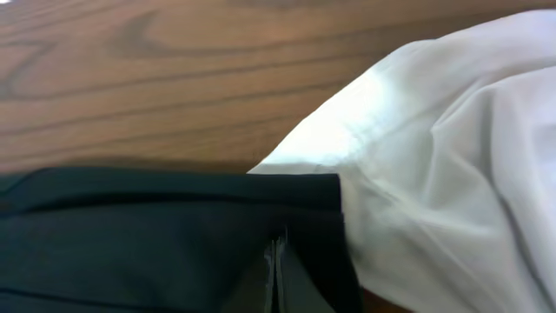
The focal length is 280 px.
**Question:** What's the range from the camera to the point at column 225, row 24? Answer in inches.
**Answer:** 6.2in

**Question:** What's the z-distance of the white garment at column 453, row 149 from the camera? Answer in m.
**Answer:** 0.096m

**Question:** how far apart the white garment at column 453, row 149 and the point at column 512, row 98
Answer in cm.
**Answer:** 2.6cm

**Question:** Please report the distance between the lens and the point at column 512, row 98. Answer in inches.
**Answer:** 3.7in

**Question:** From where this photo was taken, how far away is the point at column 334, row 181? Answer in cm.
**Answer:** 10.5cm

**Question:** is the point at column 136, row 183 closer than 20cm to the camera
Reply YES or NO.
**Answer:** YES

